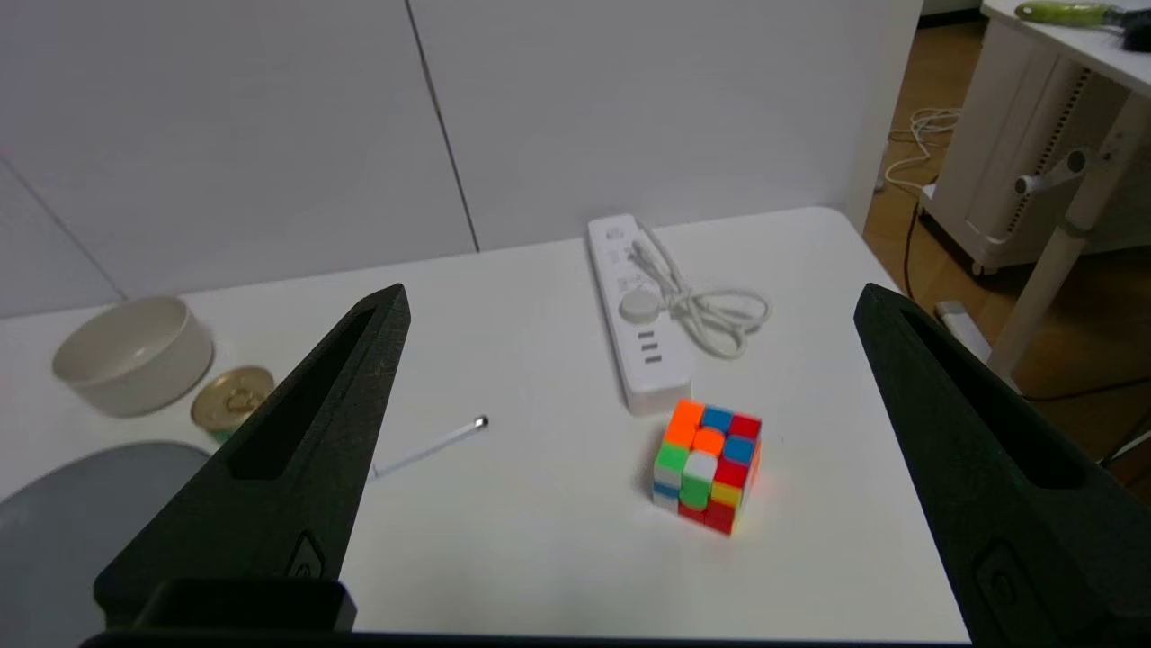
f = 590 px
**Is the cube at [705, 471] under 3.4 centimeters across? Yes or no?**
no

**Hey, how would you shift the power strip at [653, 349] so it ends up where the cube at [705, 471] is? Use the camera's left/right, up/down and forward/back. Measure in centimeters.**
1.7 to the right, 7.1 down, 12.2 back

